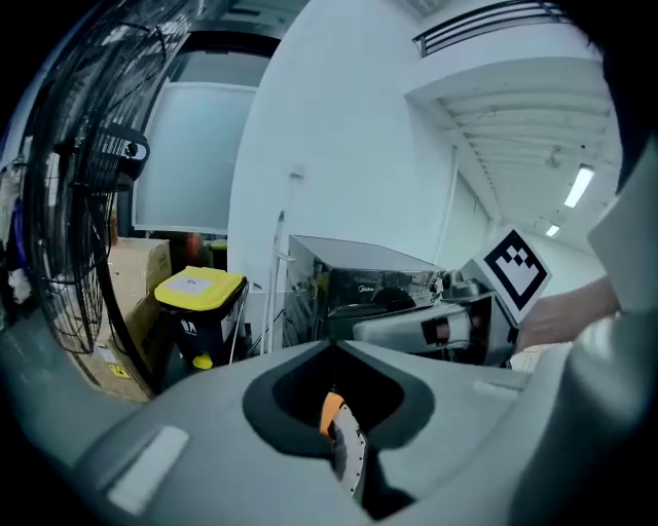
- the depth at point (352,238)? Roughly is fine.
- 47 inches
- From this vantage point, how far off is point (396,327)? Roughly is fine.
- 5 inches
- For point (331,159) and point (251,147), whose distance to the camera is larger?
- Point (331,159)
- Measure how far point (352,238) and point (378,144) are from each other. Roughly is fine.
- 32 inches
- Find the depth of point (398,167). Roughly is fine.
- 46 inches
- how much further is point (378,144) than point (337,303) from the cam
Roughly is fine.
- 26 inches
